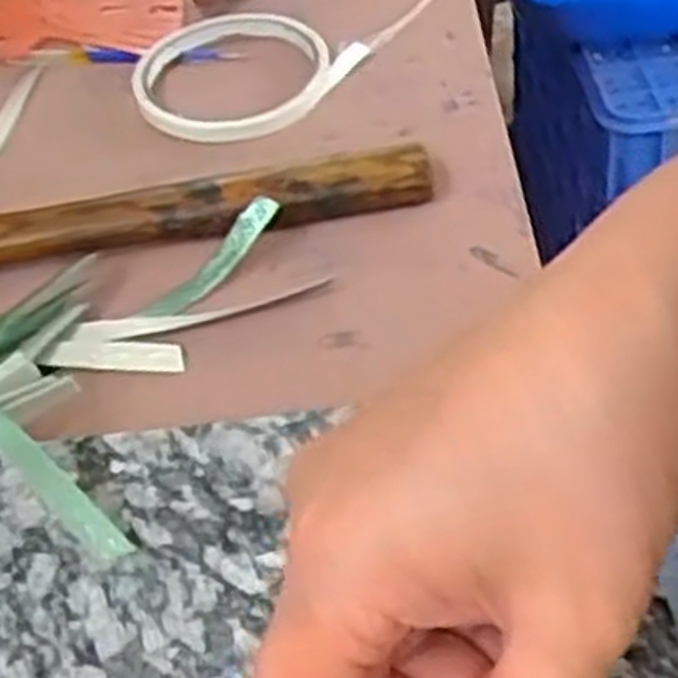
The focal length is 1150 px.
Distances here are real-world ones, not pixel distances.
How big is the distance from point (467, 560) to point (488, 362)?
0.125 ft

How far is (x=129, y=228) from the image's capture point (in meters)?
0.42

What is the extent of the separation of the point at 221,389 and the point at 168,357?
0.02m

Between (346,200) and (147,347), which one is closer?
(147,347)

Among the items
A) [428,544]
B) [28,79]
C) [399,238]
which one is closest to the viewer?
[428,544]

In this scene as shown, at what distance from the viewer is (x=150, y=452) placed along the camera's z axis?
340mm

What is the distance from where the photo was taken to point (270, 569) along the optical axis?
1.008ft

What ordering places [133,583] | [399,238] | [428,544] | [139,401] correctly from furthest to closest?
[399,238] → [139,401] → [133,583] → [428,544]

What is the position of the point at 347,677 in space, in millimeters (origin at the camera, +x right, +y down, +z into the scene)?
(2, 65, 226)

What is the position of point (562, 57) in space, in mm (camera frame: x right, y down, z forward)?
(223, -281, 1138)

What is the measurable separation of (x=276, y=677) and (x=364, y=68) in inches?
13.49

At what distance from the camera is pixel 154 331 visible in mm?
395

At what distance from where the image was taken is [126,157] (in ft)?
1.59

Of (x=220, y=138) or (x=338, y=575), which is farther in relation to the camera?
(x=220, y=138)

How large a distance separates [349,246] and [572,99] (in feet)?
2.63

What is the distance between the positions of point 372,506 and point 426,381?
0.091 ft

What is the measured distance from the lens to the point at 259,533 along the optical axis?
31.6cm

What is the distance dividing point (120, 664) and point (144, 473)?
0.06 metres

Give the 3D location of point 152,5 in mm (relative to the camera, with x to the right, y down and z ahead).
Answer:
(-95, -170, 575)

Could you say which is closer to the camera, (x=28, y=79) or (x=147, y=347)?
(x=147, y=347)

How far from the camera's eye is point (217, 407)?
1.245 feet

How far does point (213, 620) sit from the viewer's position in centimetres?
29.7

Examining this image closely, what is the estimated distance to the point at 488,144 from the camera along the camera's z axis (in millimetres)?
462
